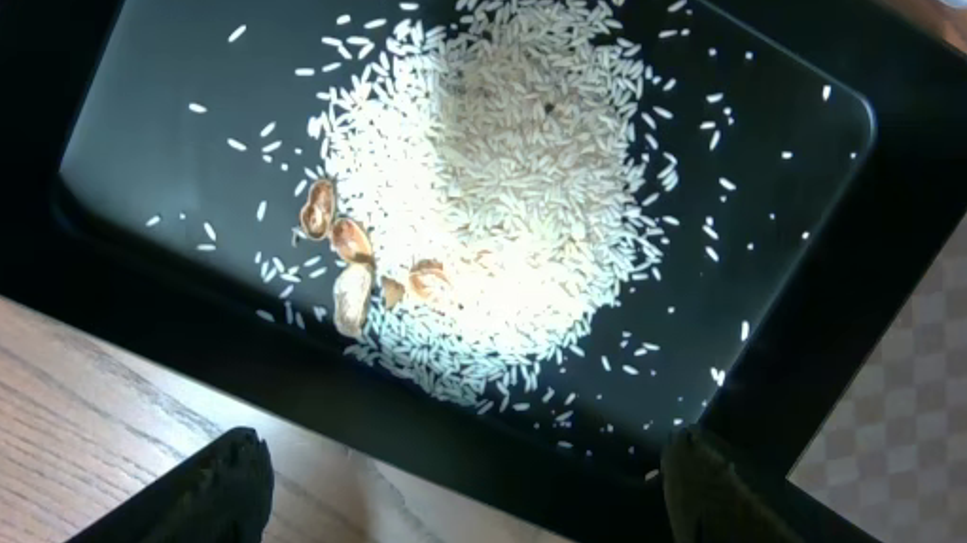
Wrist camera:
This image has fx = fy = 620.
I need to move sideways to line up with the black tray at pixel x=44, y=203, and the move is 5.5 inches left.
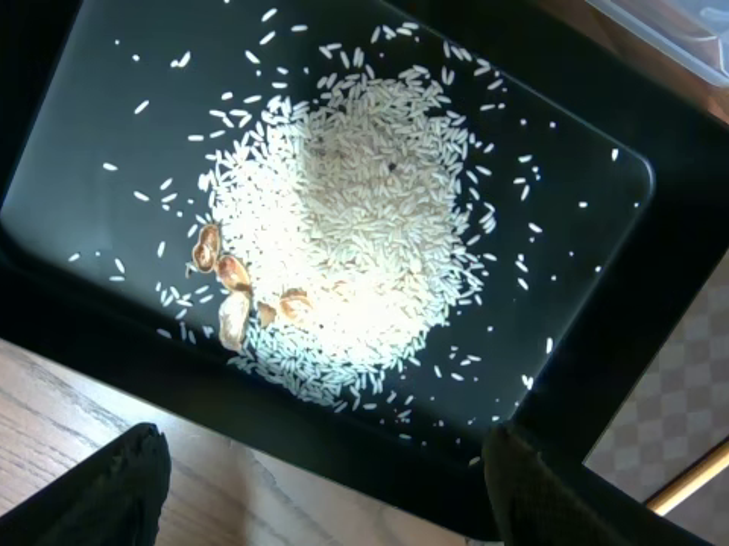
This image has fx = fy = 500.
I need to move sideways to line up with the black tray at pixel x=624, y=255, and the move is 5.4 inches right.
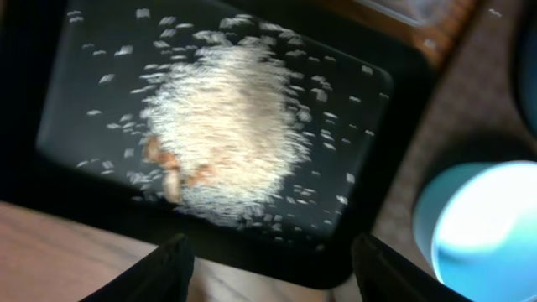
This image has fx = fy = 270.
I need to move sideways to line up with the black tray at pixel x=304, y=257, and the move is 1.2 inches right.
